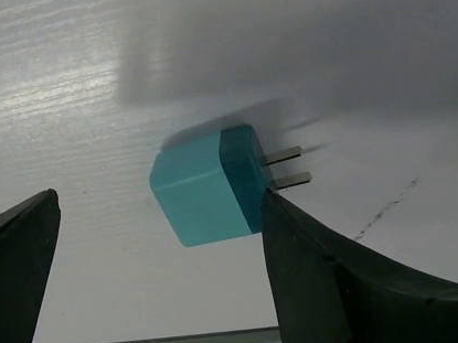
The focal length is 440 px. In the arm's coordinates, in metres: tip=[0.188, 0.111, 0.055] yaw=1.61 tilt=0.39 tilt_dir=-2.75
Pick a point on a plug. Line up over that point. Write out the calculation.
Plug: at (210, 181)
Where the gripper would land: (173, 150)
Gap right in the picture ≈ 0.016 m
Gap up in the picture ≈ -0.005 m
Picture right, in the arm's axes = (cos(yaw), sin(yaw)) = (cos(1.61), sin(1.61)) = (-0.039, 0.999)
Picture up, in the arm's axes = (-sin(yaw), cos(yaw)) = (-0.999, -0.039)
Move = gap right · picture right + gap up · picture up = 0.016 · (-0.039, 0.999) + (-0.005) · (-0.999, -0.039) = (0.004, 0.016) m
Goal = tip + move = (0.188, 0.111) + (0.004, 0.016) = (0.192, 0.127) m
Distance to move = √(0.004² + 0.016²) = 0.016 m
Lined up to begin with (within 0.02 m)? 0.016 < 0.02, so yes
